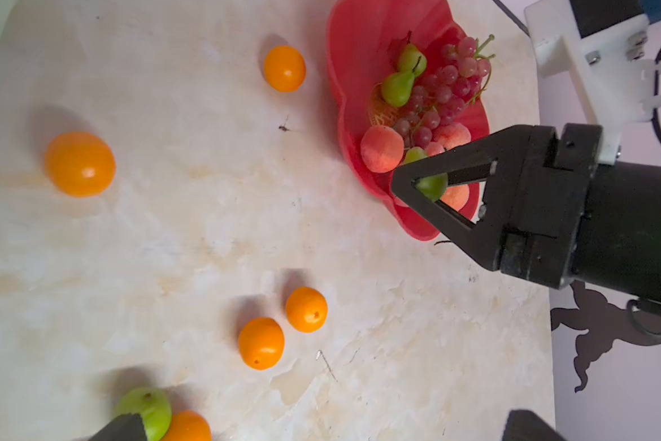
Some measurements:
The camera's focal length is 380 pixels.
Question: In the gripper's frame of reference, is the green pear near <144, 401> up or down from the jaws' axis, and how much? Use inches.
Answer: down 3.6 in

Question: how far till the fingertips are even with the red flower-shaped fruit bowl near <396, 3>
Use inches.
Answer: around 14.5 in

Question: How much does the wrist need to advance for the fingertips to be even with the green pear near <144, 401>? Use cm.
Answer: around 8.5 cm

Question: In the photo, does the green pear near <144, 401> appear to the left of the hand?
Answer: yes

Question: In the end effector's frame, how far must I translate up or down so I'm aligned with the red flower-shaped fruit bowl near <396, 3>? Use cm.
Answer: up 9.9 cm

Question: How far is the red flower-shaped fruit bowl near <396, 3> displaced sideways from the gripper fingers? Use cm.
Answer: right 8.1 cm

